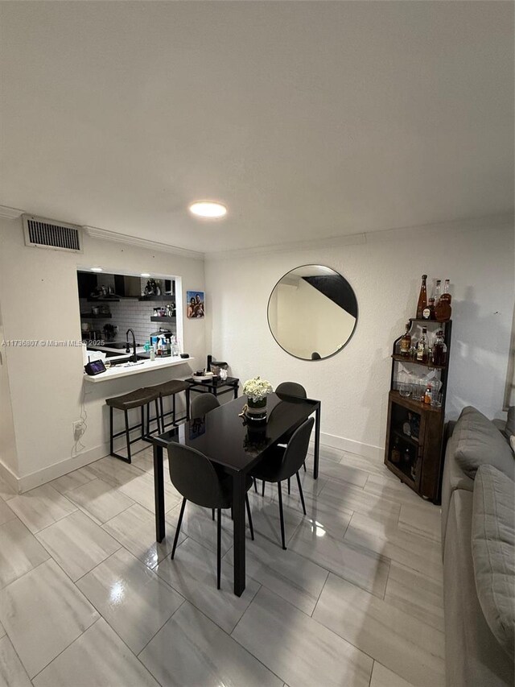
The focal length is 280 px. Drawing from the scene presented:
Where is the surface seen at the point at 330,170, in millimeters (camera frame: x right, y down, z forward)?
(389, -924, 1479)

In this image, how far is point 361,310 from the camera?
289cm

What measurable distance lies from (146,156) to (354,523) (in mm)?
2701

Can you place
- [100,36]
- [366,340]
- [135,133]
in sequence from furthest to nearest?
[366,340]
[135,133]
[100,36]

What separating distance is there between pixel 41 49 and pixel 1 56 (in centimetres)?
13

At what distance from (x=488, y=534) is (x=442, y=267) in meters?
2.13

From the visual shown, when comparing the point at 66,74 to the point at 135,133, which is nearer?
the point at 66,74

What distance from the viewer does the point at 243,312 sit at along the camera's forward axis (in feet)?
12.2

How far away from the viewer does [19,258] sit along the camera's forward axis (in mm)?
2242

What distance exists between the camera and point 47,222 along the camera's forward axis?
7.73ft

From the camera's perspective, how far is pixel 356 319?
2.93 m

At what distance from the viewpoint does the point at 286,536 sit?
1.96 m

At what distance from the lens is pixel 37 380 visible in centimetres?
241

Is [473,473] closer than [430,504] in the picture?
Yes

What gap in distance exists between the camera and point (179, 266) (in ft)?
11.9

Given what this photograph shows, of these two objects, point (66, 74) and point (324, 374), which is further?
point (324, 374)

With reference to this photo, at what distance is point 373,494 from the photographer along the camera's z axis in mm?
2396

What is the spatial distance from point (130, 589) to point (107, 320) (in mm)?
4391

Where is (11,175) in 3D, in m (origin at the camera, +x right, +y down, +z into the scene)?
(-1.40, -0.95, 1.58)

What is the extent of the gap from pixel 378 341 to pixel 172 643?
2661 millimetres

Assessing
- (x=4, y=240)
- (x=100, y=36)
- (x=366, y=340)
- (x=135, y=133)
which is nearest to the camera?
(x=100, y=36)

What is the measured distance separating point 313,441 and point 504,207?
2.79m

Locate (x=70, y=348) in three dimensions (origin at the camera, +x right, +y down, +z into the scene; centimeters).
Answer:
(-176, 5, 260)
